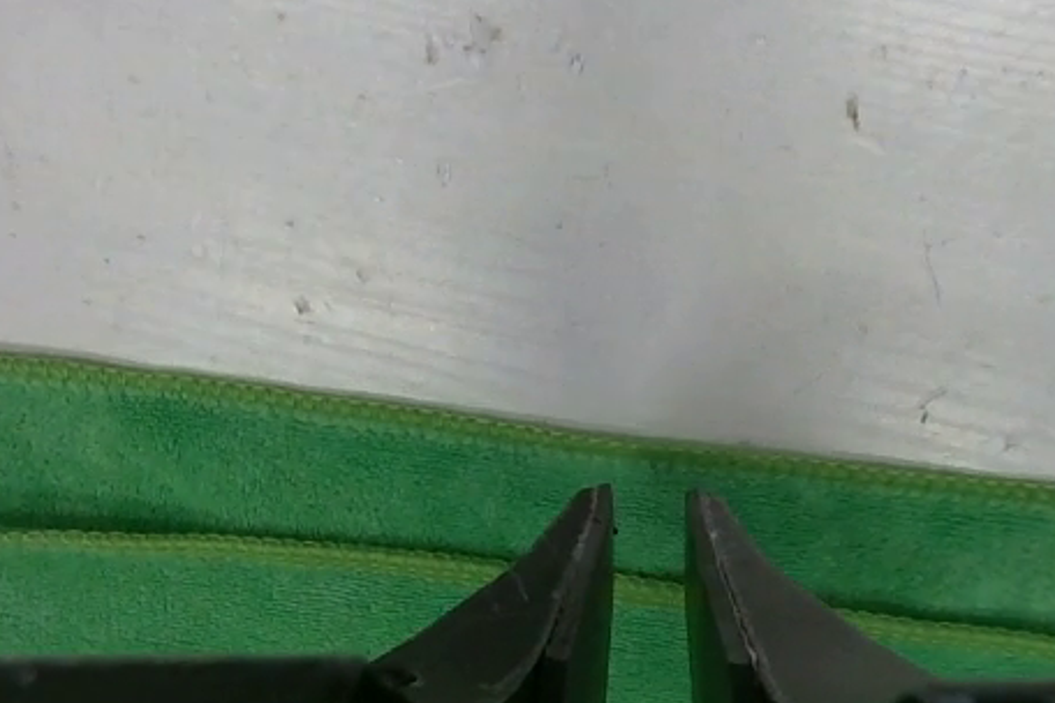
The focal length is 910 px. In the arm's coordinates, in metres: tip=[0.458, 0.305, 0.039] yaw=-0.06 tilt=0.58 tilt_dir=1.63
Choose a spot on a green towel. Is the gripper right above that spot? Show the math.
Green towel: pixel (89, 507)
Going straight down, the gripper lands at: (656, 463)
Gap right in the picture: about -0.114 m
Gap up in the picture: about -0.012 m
Picture right, in the arm's axes = (cos(yaw), sin(yaw)) = (cos(-0.06), sin(-0.06)) = (0.998, -0.060)
Picture up, in the arm's axes = (-sin(yaw), cos(yaw)) = (0.060, 0.998)
Move = gap right * picture right + gap up * picture up = -0.114 * (0.998, -0.060) + (-0.012) * (0.060, 0.998) = (-0.114, -0.005) m
Target = tip + move = (0.458, 0.305) + (-0.114, -0.005) = (0.344, 0.300) m
Length of the move = sqrt((-0.114)^2 + (-0.005)^2) = 0.114 m
Lined up (within 0.02 m)? 0.114 >= 0.02, so no
